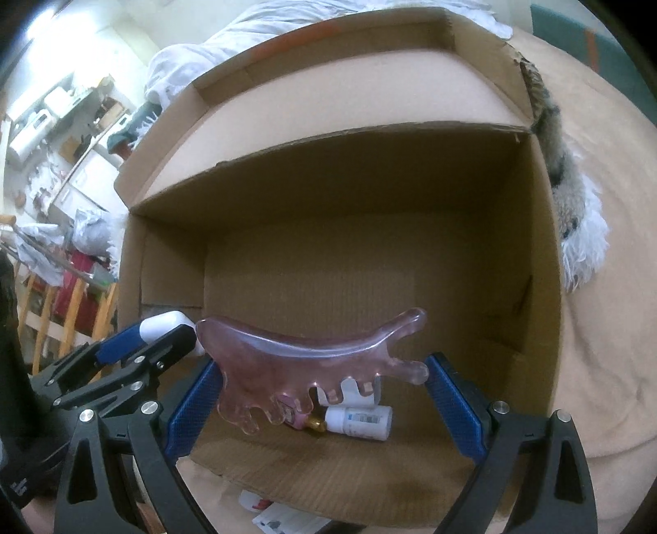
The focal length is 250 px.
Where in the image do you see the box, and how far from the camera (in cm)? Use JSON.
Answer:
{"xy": [541, 287], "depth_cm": 7.6}

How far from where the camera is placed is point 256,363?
0.10 m

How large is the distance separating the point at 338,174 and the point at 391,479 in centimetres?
17.9

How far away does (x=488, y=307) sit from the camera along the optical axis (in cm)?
15.2

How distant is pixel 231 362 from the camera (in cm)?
9.9

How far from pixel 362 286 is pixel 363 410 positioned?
9.1 centimetres

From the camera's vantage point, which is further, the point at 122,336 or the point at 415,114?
the point at 122,336

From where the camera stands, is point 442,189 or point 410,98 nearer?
point 410,98

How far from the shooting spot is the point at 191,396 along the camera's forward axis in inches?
2.98

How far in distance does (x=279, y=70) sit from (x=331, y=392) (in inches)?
11.28

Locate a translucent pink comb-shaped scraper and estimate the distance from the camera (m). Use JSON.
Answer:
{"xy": [304, 362], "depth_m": 0.098}

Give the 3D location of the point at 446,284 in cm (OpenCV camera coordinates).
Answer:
(8.6, 0.0, 16.7)

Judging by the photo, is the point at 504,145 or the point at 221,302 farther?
the point at 221,302

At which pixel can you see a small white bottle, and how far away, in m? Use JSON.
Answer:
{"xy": [361, 421], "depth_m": 0.158}

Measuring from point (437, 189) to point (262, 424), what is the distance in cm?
21.6

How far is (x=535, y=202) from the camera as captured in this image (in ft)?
0.25

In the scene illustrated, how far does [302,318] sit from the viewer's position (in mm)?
206

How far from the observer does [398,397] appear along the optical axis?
0.556 feet

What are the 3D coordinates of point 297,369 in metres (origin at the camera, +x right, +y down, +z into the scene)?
(-0.012, 0.035, 0.099)

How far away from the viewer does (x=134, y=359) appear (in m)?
0.10

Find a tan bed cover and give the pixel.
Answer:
[607, 328]
